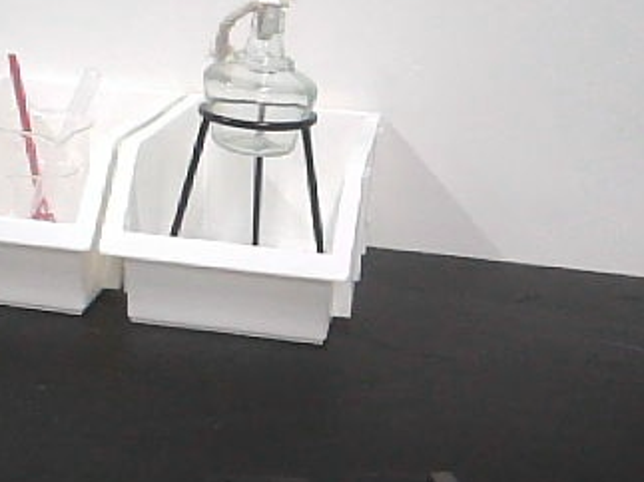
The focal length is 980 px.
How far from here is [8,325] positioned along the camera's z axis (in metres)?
0.63

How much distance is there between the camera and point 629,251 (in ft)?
2.73

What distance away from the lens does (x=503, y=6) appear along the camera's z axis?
0.78 meters

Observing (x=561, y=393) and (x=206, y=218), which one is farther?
(x=206, y=218)

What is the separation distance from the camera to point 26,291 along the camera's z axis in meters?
0.65

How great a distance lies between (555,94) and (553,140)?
0.122ft

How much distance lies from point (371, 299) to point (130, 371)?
8.27 inches

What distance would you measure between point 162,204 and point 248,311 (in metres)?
0.11

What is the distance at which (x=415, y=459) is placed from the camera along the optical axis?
51.6 centimetres

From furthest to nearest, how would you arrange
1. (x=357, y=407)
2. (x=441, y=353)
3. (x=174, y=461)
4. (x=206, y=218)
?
(x=206, y=218)
(x=441, y=353)
(x=357, y=407)
(x=174, y=461)

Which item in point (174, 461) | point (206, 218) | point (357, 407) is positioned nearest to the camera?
point (174, 461)

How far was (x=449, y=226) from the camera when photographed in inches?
33.03

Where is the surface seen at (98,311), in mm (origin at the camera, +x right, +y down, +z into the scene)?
(-150, 48, 663)

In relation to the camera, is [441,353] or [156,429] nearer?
[156,429]

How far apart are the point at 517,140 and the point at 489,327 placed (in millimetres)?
189

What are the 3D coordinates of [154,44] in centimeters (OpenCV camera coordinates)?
(-13.6, -15.9, 81.2)

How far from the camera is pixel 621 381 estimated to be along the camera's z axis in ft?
2.07

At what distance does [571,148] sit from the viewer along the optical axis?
0.81m

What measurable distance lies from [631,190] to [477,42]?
176mm

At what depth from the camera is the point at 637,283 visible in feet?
2.67

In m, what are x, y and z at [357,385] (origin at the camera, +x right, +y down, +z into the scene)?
(0.022, 0.088, 0.594)

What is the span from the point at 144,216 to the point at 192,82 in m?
0.20
